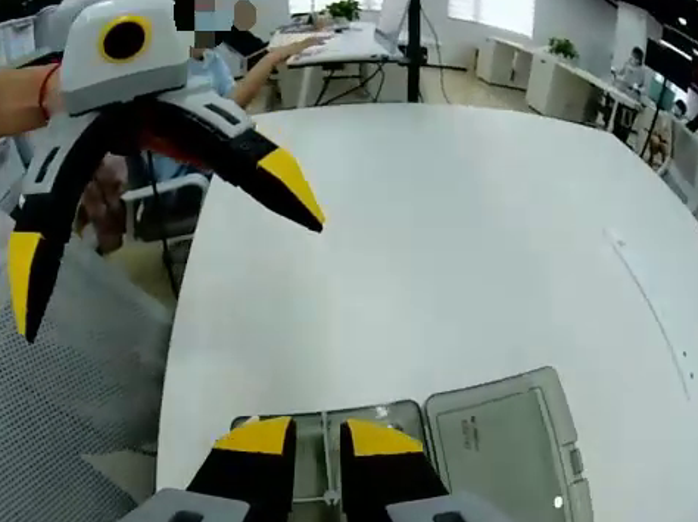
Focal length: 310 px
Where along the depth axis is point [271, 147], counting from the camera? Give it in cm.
15.6 cm

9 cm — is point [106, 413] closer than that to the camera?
no

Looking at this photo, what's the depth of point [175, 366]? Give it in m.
0.227 m

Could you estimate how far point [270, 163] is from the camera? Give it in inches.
5.9 in

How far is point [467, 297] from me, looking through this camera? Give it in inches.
10.9 in

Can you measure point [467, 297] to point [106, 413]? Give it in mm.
334 mm

